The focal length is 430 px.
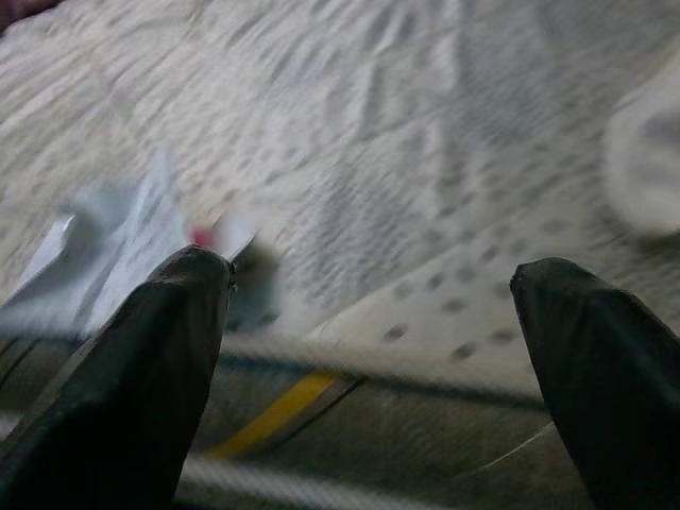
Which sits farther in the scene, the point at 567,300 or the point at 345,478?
the point at 345,478

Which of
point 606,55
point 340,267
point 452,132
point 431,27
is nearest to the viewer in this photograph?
point 340,267

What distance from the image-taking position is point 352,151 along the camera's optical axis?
0.260 m

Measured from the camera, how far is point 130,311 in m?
0.067

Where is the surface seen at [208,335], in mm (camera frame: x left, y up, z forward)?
(26, -16, 85)

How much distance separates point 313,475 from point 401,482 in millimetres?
37

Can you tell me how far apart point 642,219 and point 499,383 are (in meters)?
0.095

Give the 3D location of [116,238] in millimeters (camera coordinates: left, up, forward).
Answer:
(99, 7, 192)

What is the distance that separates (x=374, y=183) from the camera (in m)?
0.236

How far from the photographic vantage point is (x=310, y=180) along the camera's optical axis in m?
0.244

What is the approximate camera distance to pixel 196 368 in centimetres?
7.9

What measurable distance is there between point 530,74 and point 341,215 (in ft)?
0.631

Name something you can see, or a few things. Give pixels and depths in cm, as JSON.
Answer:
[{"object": "wrapper", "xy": [107, 243], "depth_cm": 19.1}]

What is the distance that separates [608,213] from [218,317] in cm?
18.8

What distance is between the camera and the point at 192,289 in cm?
7.5

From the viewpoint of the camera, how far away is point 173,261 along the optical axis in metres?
0.090

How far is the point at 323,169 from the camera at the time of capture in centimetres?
25.0

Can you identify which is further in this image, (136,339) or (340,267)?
(340,267)
